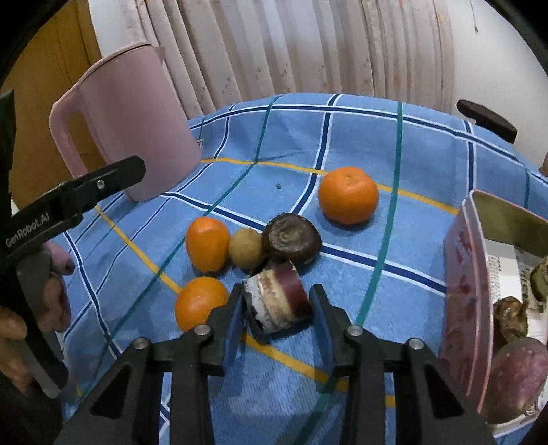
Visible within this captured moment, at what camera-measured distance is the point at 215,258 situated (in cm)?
14.1

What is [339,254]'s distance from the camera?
14.2 centimetres

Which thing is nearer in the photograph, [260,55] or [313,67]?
[260,55]

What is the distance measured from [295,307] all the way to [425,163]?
17.1 cm

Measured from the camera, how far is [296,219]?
0.456 feet

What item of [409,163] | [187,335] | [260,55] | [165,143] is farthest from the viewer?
[260,55]

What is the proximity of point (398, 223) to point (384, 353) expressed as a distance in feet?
0.371

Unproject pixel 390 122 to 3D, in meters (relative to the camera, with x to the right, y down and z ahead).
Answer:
(0.113, -0.111, 0.163)

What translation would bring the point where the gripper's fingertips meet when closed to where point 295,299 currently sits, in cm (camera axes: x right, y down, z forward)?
(0.9, -0.5, -2.7)

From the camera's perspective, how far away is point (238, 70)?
673 mm

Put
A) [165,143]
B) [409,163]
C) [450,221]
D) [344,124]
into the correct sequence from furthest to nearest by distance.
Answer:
1. [165,143]
2. [344,124]
3. [409,163]
4. [450,221]

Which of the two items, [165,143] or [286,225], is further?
[165,143]

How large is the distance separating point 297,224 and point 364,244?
0.052m

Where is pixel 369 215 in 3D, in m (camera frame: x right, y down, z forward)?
(0.069, -0.015, 0.145)

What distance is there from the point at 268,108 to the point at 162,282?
231 mm

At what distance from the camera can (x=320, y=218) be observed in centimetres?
16.8

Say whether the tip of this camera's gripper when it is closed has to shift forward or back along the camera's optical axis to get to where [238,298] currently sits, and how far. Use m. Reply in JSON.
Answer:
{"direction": "back", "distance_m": 0.027}

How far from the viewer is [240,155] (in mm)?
254

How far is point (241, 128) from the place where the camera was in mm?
256

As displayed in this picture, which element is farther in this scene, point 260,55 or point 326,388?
point 260,55

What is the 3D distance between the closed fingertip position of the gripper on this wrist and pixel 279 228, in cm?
4.2

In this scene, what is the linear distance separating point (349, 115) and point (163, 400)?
0.959 ft

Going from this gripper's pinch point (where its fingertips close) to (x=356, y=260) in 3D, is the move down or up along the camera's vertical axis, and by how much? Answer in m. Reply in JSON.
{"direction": "up", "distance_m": 0.020}

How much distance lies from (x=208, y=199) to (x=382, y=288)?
18.3 centimetres

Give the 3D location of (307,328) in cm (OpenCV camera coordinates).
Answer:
(1.8, 5.4, 11.4)

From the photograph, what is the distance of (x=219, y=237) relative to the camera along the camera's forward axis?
5.58 inches

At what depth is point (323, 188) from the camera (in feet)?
0.494
